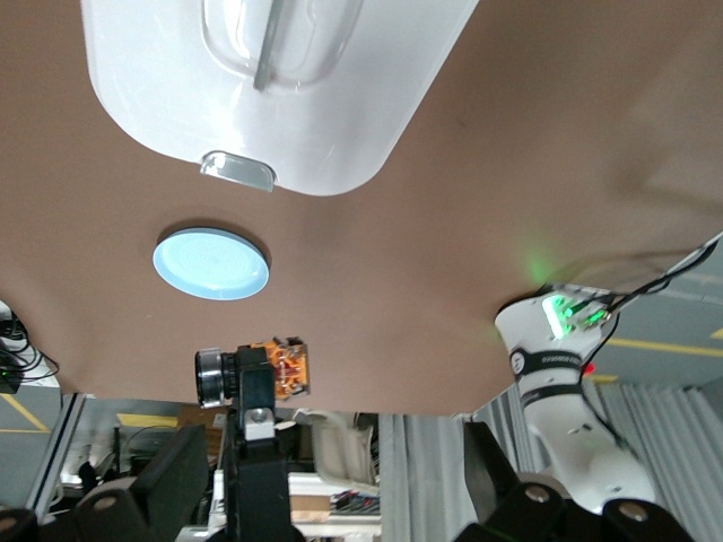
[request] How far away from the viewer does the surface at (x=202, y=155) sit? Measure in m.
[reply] The photo places the surface at (x=202, y=155) at a depth of 0.371 m.
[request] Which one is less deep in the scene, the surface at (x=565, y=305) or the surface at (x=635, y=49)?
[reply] In the depth comparison of the surface at (x=565, y=305) and the surface at (x=635, y=49), the closer one is the surface at (x=635, y=49).
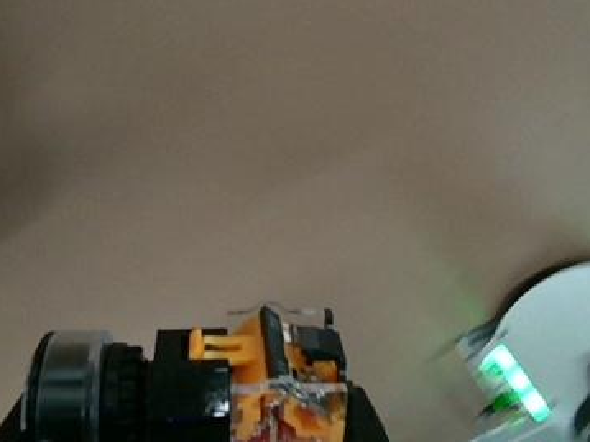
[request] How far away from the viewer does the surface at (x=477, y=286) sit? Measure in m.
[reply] The photo places the surface at (x=477, y=286) at a depth of 0.620 m.
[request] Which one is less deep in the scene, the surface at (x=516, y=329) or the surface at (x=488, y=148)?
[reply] In the depth comparison of the surface at (x=516, y=329) and the surface at (x=488, y=148), the closer one is the surface at (x=488, y=148).
